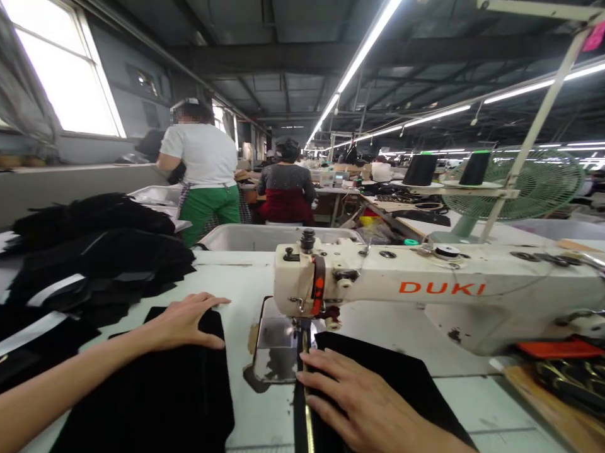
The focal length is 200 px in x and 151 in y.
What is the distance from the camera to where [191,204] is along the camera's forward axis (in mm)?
1147

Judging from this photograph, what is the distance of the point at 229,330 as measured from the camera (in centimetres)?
34.3

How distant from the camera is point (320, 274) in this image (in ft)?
0.641

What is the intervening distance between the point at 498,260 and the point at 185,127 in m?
1.272

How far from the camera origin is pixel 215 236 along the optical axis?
3.234 feet

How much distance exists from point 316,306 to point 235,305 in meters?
0.260

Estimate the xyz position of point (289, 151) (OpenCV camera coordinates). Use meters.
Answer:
(-0.095, -0.725, 1.402)

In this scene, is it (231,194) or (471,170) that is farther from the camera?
(231,194)

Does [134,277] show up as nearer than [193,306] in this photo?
No

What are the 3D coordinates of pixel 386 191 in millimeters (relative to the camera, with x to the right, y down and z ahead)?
(800, -449, 1892)

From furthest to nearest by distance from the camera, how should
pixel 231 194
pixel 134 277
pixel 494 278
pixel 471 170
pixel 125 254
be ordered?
pixel 231 194 > pixel 471 170 > pixel 125 254 > pixel 134 277 > pixel 494 278

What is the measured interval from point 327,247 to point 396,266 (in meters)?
0.089

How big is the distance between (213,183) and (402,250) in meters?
1.134

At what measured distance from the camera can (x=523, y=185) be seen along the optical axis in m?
0.618

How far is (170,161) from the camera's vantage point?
97.4 cm

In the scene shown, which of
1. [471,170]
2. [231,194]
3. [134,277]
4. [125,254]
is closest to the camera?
[134,277]

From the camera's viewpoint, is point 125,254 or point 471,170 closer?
point 125,254

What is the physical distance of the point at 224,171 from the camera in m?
1.125

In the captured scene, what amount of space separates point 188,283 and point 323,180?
1739 mm

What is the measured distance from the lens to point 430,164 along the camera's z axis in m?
0.501

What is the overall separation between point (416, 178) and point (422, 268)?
1.281ft

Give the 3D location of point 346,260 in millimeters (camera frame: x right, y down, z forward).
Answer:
(54, 56, 246)

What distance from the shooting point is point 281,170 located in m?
1.434
